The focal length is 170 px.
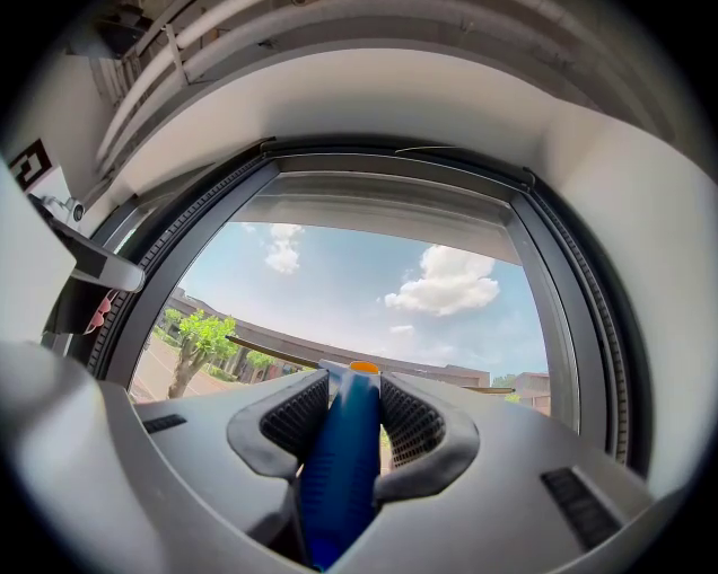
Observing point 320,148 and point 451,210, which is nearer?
point 320,148

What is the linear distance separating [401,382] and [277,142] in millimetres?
641

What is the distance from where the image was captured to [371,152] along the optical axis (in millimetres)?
361

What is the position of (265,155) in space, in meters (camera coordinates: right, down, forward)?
(-0.282, -0.405, 0.401)

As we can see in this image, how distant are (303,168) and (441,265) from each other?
1.682 ft

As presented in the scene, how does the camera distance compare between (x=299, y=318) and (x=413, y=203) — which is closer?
(x=299, y=318)

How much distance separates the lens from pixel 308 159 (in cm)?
43.0

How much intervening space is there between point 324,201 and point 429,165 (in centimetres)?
32.6

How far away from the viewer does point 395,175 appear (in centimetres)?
44.2

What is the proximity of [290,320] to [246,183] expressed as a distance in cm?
39.6

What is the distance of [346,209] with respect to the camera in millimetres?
486

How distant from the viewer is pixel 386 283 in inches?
15.09

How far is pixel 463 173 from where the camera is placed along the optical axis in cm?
34.6

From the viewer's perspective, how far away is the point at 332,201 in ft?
1.65

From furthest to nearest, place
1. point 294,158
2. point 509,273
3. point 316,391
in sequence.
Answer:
point 294,158 > point 509,273 > point 316,391

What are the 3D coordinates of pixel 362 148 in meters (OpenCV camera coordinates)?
(0.011, -0.355, 0.363)

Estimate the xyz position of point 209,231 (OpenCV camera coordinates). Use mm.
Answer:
(-346, -130, 306)

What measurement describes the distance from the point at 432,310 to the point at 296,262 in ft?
1.16

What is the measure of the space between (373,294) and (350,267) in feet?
0.29

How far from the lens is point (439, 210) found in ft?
1.50

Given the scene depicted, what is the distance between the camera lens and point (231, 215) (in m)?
0.36

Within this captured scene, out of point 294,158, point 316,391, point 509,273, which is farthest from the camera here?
point 294,158
